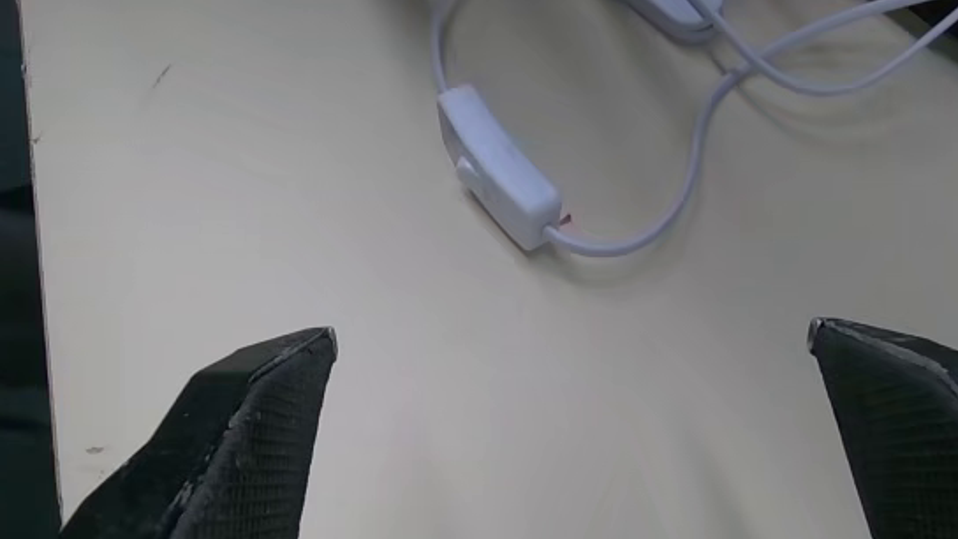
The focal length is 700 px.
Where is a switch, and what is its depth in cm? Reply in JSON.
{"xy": [497, 171], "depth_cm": 21.6}
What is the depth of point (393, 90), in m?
0.258
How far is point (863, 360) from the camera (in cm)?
8.9
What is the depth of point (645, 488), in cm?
20.8
